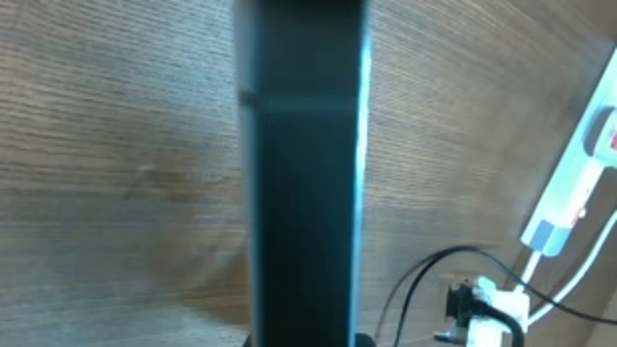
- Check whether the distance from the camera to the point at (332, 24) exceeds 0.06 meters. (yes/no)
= No
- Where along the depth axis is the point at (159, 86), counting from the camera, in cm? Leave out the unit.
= 26.6
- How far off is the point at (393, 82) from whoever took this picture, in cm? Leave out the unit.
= 37.1
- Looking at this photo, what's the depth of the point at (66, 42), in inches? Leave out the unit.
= 9.1
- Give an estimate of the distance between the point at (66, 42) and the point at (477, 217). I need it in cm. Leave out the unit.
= 37.3
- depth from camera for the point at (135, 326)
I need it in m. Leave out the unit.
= 0.319
